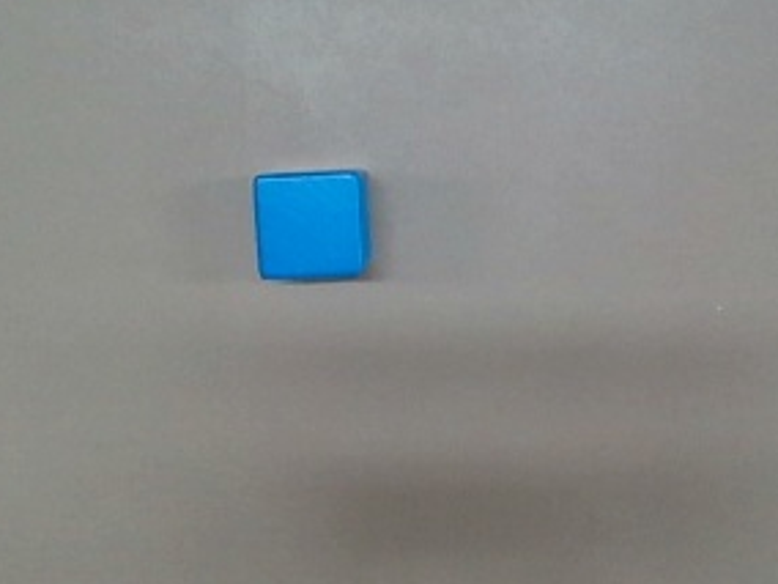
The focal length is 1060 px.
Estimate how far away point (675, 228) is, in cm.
55.0
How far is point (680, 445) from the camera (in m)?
0.567
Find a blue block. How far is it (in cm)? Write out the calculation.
Pixel: (310, 215)
Edges: (255, 230), (367, 223)
Size in the image = sqrt((367 - 255)^2 + (230 - 223)^2) = 112 px
True size: about 5.4 cm
Depth = focal length * true size / size in the image = 1060 * 5.4 / 112 = 51.1 cm
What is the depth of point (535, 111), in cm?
54.2
